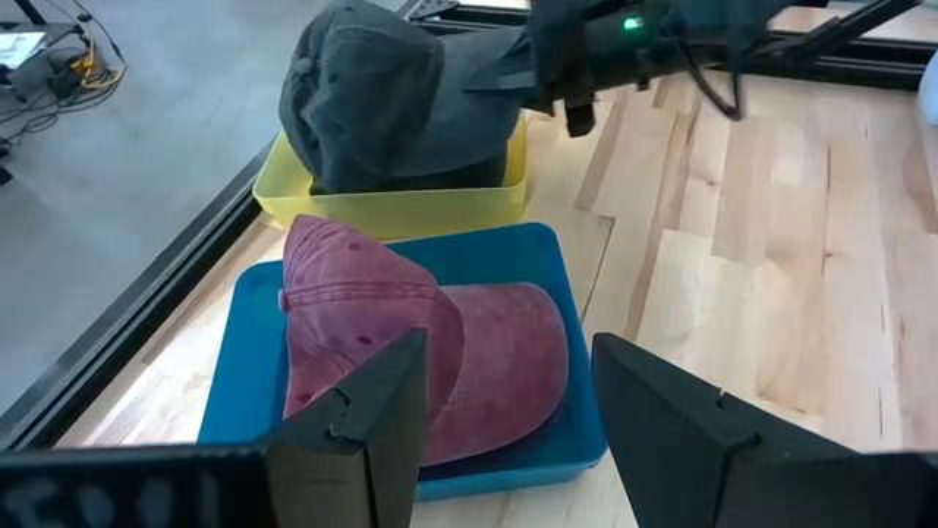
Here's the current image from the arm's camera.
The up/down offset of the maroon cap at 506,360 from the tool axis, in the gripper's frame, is 105mm down.
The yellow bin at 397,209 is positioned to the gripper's left.
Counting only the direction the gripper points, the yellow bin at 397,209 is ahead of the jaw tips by 323mm.
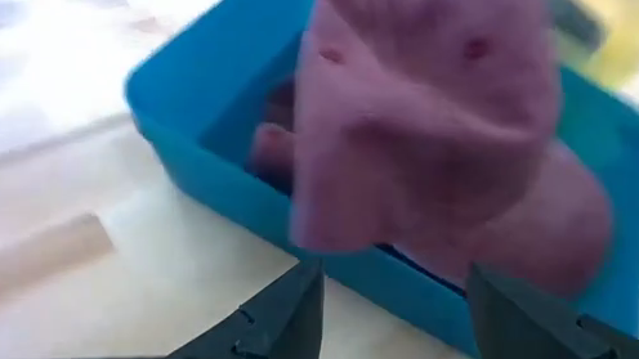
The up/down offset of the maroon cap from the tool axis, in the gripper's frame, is 32mm up.
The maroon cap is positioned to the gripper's right.
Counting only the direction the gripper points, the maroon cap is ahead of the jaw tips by 53mm.
